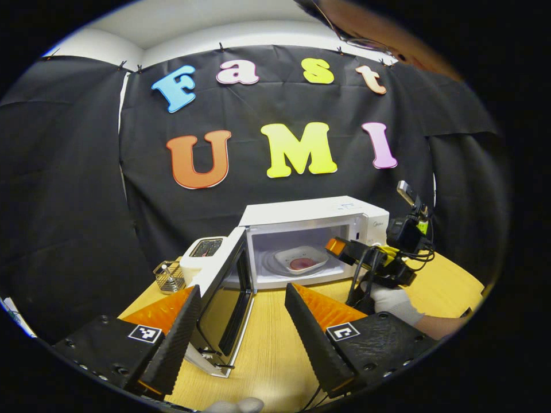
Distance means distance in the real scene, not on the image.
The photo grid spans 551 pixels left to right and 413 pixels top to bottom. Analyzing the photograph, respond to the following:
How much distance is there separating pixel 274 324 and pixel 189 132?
0.883 meters

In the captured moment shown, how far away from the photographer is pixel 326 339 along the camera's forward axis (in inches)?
2.55

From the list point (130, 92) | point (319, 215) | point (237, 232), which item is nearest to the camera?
point (237, 232)

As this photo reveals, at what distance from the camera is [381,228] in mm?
426

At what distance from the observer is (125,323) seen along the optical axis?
0.052m

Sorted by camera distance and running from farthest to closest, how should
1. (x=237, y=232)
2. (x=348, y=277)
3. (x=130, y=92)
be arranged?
1. (x=130, y=92)
2. (x=348, y=277)
3. (x=237, y=232)

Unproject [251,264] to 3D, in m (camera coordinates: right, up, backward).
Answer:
(-0.059, -0.173, -0.460)

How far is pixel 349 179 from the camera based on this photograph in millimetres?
830

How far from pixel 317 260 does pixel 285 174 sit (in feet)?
1.463

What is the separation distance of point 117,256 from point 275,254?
2.329 ft

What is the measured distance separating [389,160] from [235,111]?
0.823 meters

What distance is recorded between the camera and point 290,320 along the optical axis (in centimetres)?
35.7

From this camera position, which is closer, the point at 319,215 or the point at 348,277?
the point at 319,215

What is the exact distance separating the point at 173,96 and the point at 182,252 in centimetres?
90.3

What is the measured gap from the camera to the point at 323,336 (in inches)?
2.69

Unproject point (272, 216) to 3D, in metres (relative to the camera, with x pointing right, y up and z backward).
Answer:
(-0.008, -0.031, -0.490)

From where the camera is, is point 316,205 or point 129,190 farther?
point 129,190

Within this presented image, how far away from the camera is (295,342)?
28.3 cm

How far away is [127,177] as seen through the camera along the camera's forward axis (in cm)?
65.2

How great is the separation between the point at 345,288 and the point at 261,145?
0.713m

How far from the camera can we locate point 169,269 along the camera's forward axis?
0.462 metres

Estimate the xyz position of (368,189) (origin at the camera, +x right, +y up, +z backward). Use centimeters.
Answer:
(46.8, 9.8, -82.8)

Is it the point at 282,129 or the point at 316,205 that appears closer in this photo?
the point at 316,205
